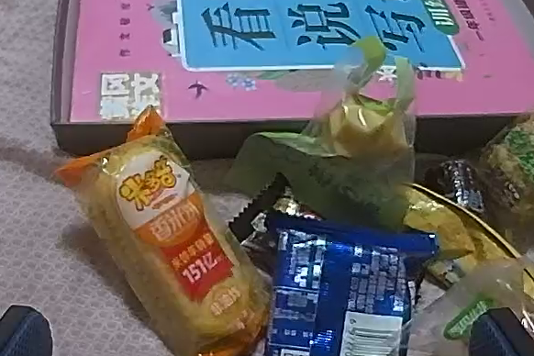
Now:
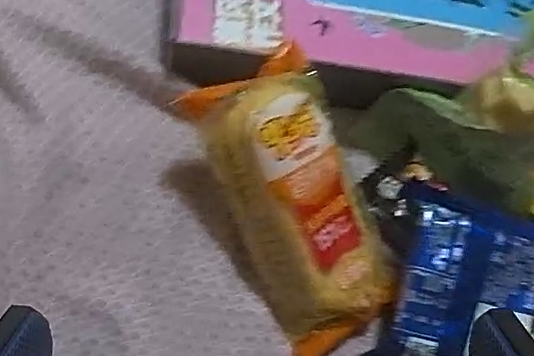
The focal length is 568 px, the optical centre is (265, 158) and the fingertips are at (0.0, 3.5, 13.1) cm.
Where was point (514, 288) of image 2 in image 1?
[379, 294]
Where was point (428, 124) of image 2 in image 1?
[292, 160]
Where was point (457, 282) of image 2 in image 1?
[319, 295]
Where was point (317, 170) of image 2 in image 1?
[177, 214]
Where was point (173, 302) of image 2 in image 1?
[77, 344]
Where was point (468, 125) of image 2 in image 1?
[323, 154]
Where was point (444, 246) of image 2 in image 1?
[304, 265]
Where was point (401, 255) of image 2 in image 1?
[273, 279]
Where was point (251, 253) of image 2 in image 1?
[138, 295]
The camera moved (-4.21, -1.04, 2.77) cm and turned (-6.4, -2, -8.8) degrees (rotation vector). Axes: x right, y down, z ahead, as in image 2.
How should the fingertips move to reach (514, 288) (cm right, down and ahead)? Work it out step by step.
Match in image 1: (379, 294)
Lens distortion: too large to triangulate
Depth by eye ≈ 17.7 cm
Right of the camera ≈ 8.5 cm
Down from the camera ≈ 4.5 cm
From the fingertips = (right, down, depth) - fingertips = (8.5, 4.5, 17.7) - (0.0, 3.5, 13.1) = (8.5, 1.0, 4.6) cm
Would closing now pinch that exact spot? no
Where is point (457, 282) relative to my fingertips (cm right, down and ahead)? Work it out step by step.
Match in image 1: (319, 295)
Lens distortion: large, but it mostly cancels out here
Corrected for the turn = (319, 295) rotated by (6.4, 2, 8.8) degrees = (321, 238)
Shift in x = 321 - 457 = -136 px
Pixels from centre = 321 - 265 = 56 px
Depth = (focal length · move right - pixels from centre · move ahead) / shift = (568 · (-4.21) - 56 · 2.77) / (-136) = (-2391.28 - 155.12) / (-136) = -2546.4 / (-136) = 18.7 cm
Right of the camera ≈ 6.7 cm
Down from the camera ≈ 4.3 cm
From the fingertips = (right, down, depth) - fingertips = (6.7, 4.3, 18.7) - (0.0, 3.5, 13.1) = (6.7, 0.8, 5.6) cm
Would closing now pinch that exact spot? no
